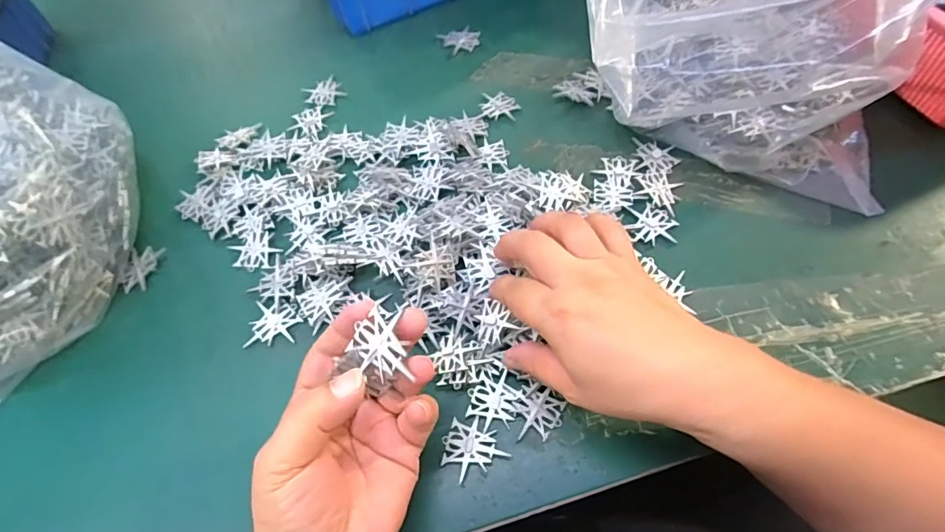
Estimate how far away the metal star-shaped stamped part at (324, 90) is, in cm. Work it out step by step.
Endpoints: (304, 102), (340, 84)
Physical span ≈ 3.7 cm
Span in the image = √((340 − 304)² + (102 − 84)²) = 40 px
Focal length ≈ 490 px
Depth = focal length × physical span ÷ span in the image = 490 × 3.7 ÷ 40 = 45.3 cm
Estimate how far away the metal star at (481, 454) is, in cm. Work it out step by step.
Endpoints: (440, 464), (496, 431)
Physical span ≈ 3.9 cm
Span in the image = √((496 − 440)² + (464 − 431)²) = 65 px
Depth = focal length × physical span ÷ span in the image = 490 × 3.9 ÷ 65 = 29.4 cm
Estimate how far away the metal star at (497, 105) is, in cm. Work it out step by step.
Endpoints: (479, 106), (520, 106)
Physical span ≈ 3.5 cm
Span in the image = 520 − 479 = 41 px
Depth = focal length × physical span ÷ span in the image = 490 × 3.5 ÷ 41 = 41.8 cm
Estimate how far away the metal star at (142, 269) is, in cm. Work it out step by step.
Endpoints: (150, 246), (127, 293)
Physical span ≈ 4.0 cm
Span in the image = √((150 − 127)² + (293 − 246)²) = 52 px
Depth = focal length × physical span ÷ span in the image = 490 × 4.0 ÷ 52 = 37.7 cm
